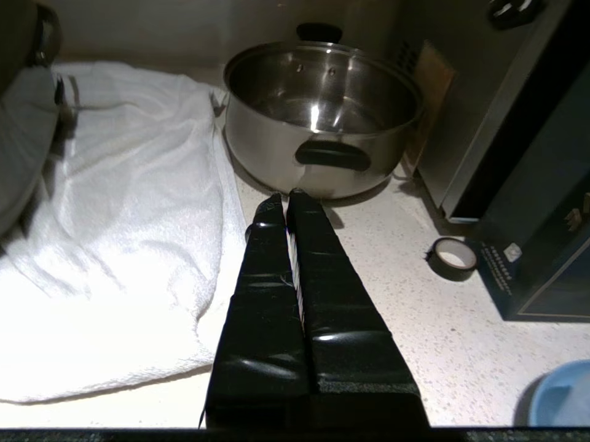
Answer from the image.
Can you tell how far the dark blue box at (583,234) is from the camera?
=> 0.338 m
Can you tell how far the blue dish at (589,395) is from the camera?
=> 0.346 m
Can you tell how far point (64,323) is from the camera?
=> 0.328 m
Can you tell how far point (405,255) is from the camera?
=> 0.452 m
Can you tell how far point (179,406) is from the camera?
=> 0.301 m
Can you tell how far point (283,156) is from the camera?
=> 0.441 m
